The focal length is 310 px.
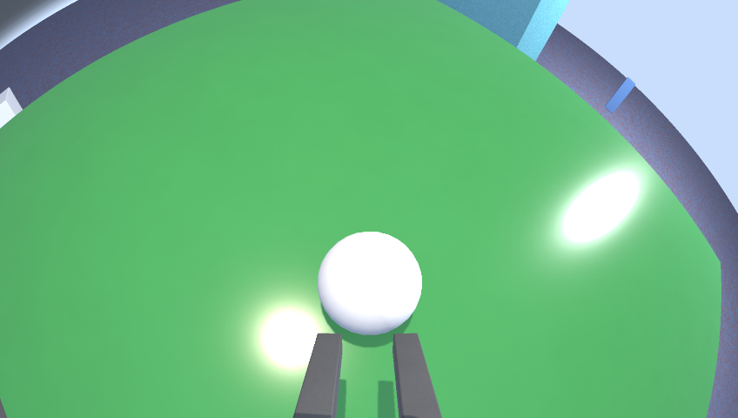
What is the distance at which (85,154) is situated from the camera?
0.783 feet

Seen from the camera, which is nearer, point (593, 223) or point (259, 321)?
point (259, 321)

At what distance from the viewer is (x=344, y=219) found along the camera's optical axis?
0.256 meters

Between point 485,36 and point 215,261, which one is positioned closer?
point 215,261

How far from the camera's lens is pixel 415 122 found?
1.098 feet

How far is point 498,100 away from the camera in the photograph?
1.299 ft

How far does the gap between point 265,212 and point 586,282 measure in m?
0.321

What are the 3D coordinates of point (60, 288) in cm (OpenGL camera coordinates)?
(-26.7, -6.9, -16.9)

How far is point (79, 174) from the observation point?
226mm

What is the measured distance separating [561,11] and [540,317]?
1381 mm

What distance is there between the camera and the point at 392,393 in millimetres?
191

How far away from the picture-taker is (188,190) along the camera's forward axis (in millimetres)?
243

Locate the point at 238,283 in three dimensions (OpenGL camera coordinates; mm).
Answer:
(-97, -55, -212)

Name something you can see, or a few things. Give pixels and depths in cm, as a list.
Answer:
- ball (369, 283): 16.4 cm

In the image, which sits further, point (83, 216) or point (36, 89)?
point (36, 89)

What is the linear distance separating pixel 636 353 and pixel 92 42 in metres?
3.003

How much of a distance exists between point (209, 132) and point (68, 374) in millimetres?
262

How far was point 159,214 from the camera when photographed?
22.6 cm
